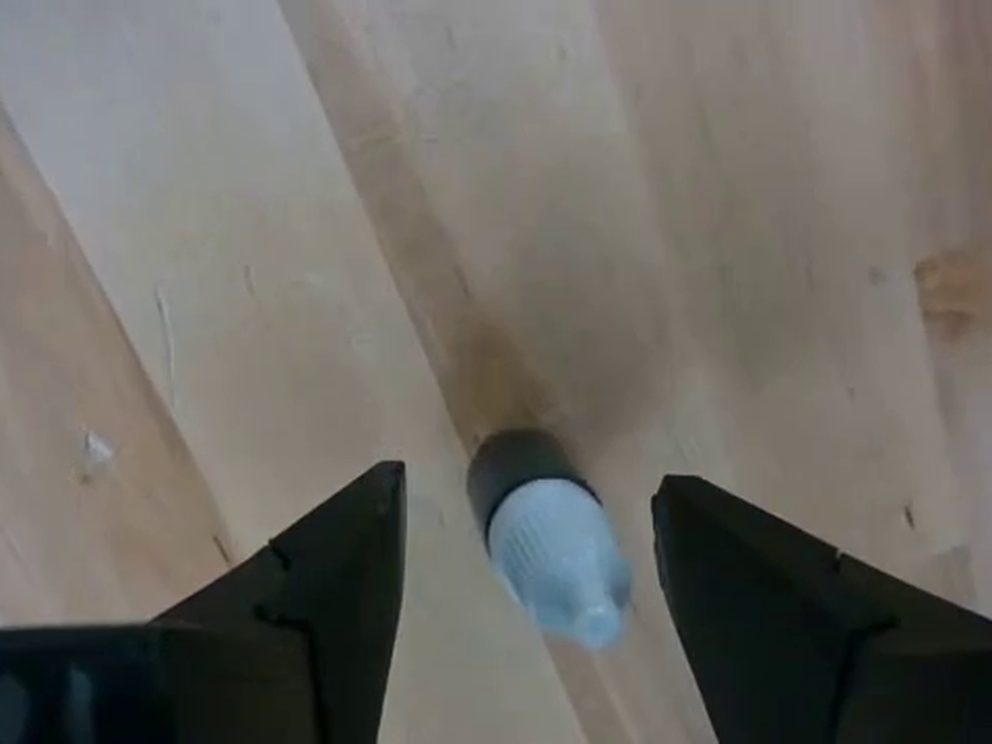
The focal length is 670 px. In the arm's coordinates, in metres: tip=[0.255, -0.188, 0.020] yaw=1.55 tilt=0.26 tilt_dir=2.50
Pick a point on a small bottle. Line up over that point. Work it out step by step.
Small bottle: pixel (548, 542)
Where the gripper would land: (538, 495)
Gap right in the picture ≈ -0.005 m
Gap up in the picture ≈ 0.001 m
Picture right, in the arm's axes = (cos(yaw), sin(yaw)) = (cos(1.55), sin(1.55)) = (0.021, 1.000)
Picture up, in the arm's axes = (-sin(yaw), cos(yaw)) = (-1.000, 0.021)
Move = gap right × picture right + gap up × picture up = -0.005 × (0.021, 1.000) + 0.001 × (-1.000, 0.021) = (-0.001, -0.005) m
Target = tip + move = (0.255, -0.188) + (-0.001, -0.005) = (0.254, -0.193) m
Length of the move = √((-0.001)² + (-0.005)²) = 0.005 m
Lined up before the move (within 0.02 m)? 0.005 < 0.02, so yes
